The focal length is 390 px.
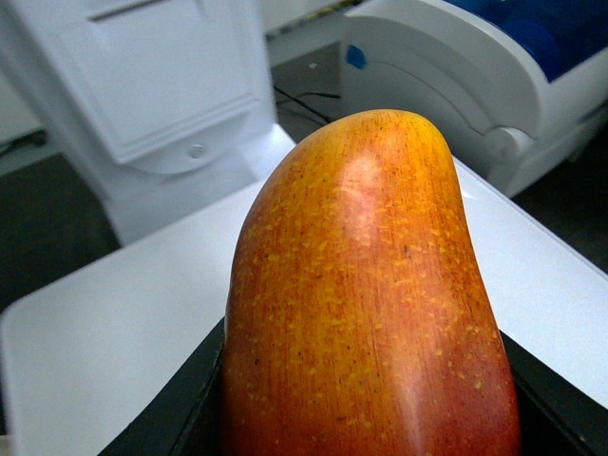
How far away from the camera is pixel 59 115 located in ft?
0.76

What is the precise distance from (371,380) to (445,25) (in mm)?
294

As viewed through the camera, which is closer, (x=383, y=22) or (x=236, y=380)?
(x=236, y=380)

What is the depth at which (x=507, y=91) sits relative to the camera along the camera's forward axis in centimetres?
27.4

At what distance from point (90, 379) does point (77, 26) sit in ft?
0.65

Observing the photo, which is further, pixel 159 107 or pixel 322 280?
pixel 159 107

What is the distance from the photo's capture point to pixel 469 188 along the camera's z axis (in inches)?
11.10

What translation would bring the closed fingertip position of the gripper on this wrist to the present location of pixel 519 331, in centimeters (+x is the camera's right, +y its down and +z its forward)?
(11.3, 3.4, 12.6)

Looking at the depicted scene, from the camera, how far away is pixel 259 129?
0.36 metres

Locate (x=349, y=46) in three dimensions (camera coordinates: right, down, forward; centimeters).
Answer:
(3.3, -17.7, 35.4)

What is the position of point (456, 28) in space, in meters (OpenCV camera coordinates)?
(0.102, -0.149, 0.274)

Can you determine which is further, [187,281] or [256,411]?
[187,281]

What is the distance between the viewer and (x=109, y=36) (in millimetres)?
220

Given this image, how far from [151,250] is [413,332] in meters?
0.24

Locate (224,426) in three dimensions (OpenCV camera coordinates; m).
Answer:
(-0.017, 0.036, 0.072)

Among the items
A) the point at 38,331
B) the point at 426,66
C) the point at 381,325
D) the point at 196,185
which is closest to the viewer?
the point at 381,325

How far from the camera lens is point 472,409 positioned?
59 mm

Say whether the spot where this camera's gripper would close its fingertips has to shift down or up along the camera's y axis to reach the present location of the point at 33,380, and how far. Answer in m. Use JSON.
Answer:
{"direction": "down", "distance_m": 0.060}

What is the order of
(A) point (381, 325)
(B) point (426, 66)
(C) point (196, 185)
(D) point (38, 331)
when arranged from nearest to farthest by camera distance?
(A) point (381, 325), (D) point (38, 331), (B) point (426, 66), (C) point (196, 185)

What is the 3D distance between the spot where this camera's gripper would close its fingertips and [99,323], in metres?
0.20

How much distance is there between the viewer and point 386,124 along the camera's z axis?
8.2cm

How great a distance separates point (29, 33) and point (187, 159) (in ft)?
0.45

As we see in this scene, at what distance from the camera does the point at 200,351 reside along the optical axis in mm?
81

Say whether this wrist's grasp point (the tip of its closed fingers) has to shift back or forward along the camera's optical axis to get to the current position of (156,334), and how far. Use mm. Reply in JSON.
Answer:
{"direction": "forward", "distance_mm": 130}

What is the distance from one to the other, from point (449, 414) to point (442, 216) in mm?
35

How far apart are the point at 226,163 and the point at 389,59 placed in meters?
0.17

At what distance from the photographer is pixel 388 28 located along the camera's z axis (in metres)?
0.31
